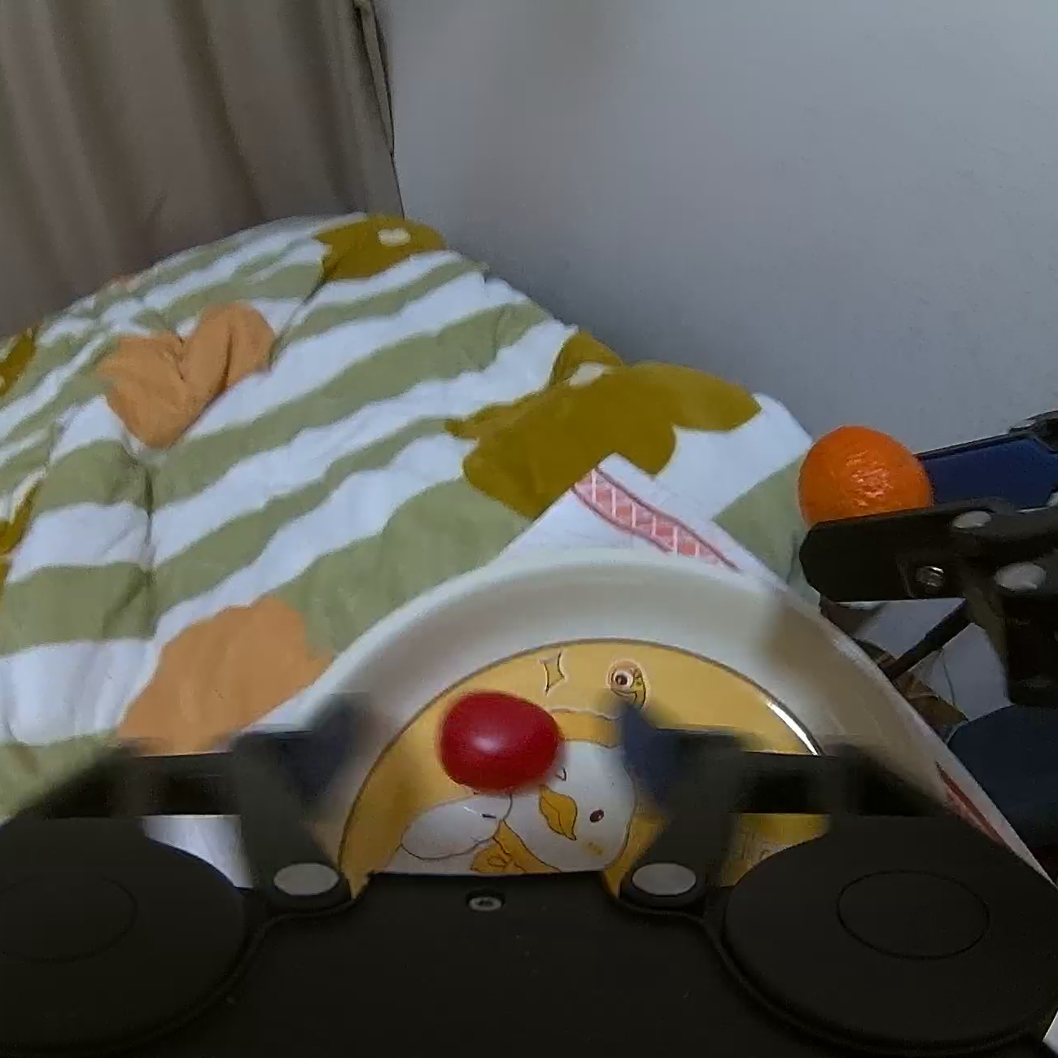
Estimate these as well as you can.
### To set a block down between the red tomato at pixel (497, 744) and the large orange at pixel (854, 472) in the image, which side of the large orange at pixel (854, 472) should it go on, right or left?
left

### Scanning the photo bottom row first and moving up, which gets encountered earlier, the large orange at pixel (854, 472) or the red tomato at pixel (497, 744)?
the red tomato

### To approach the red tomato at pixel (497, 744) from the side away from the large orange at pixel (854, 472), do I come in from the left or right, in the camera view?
left

